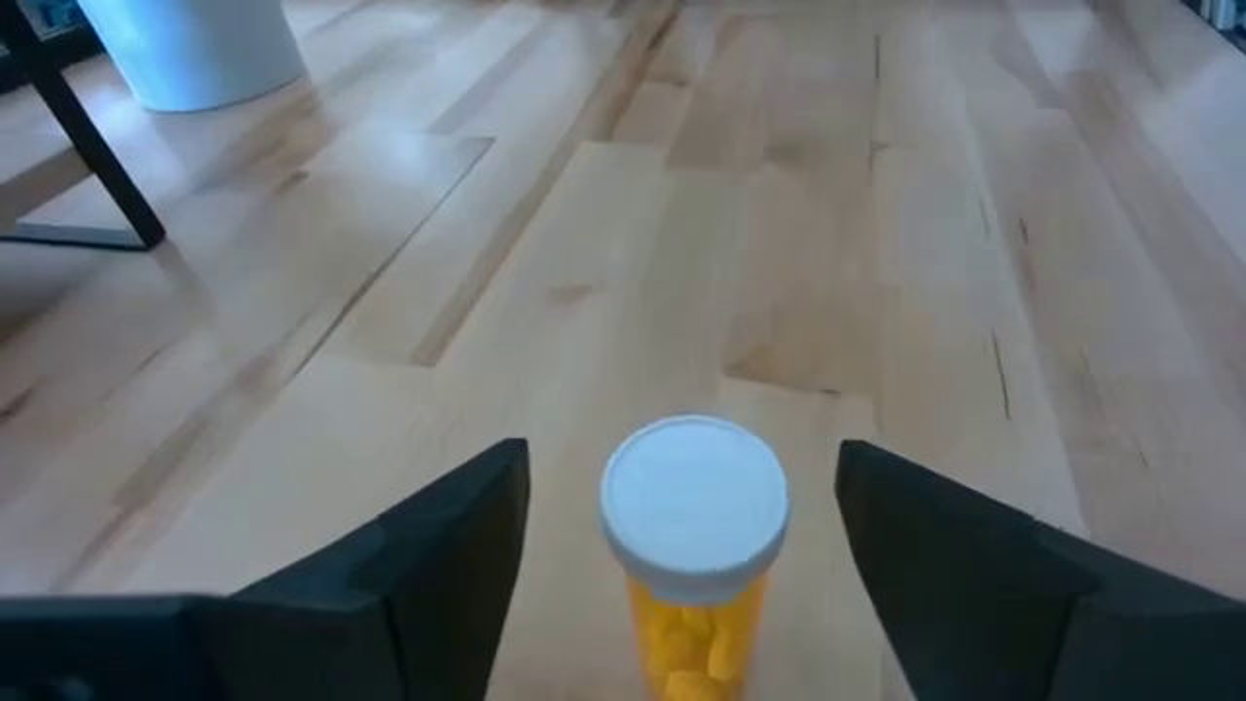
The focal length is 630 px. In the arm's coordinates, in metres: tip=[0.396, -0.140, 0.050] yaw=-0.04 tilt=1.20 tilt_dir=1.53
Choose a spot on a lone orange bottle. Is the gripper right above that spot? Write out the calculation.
Lone orange bottle: at (694, 552)
Spot straight below the gripper: (673, 595)
Error right in the picture ~ -0.001 m
Error up in the picture ~ -0.026 m (as if seen from straight overhead; perspective puts the point's pixel above the landing spot)
Picture right, in the arm's axes = (cos(yaw), sin(yaw)) = (cos(-0.04), sin(-0.04)) = (0.999, -0.040)
Picture up, in the arm's axes = (-sin(yaw), cos(yaw)) = (0.040, 0.999)
Move = error right * picture right + error up * picture up = -0.001 * (0.999, -0.040) + (-0.026) * (0.040, 0.999) = (-0.002, -0.026) m
New position = tip + move = (0.396, -0.140) + (-0.002, -0.026) = (0.394, -0.166) m
Distance to move = sqrt((-0.002)**2 + (-0.026)**2) = 0.026 m
Lined up (within 0.02 m)? 0.026 >= 0.02, so no
